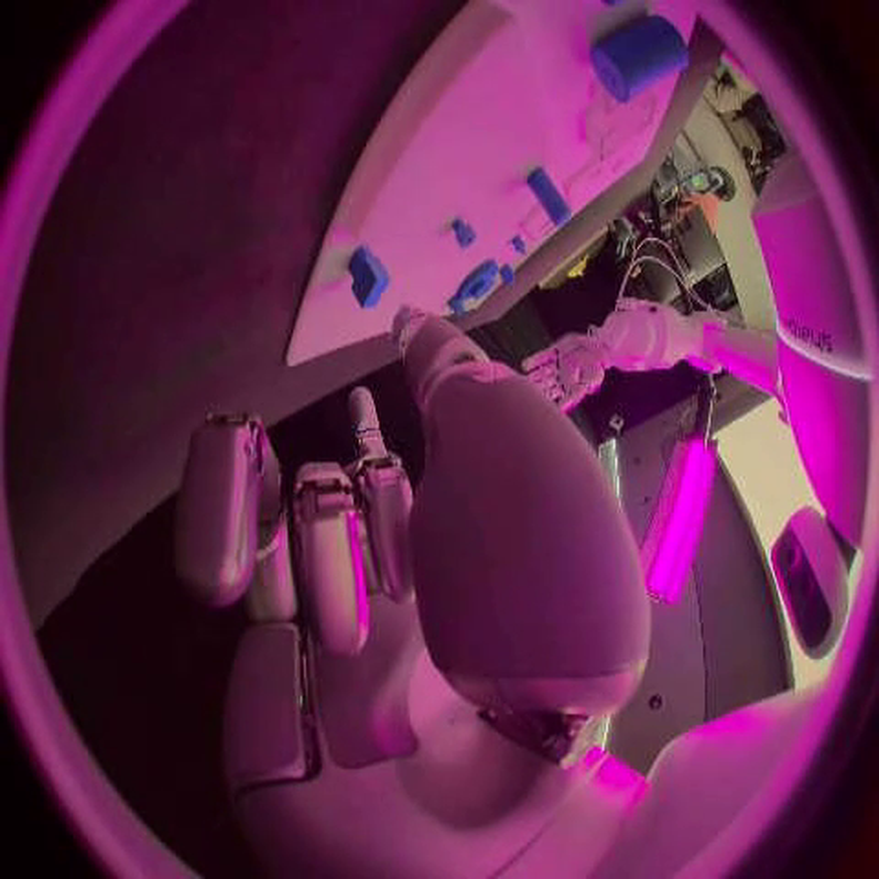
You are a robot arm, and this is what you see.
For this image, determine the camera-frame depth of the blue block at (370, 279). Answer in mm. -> 129 millimetres
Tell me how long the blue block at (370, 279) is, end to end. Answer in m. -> 0.029 metres
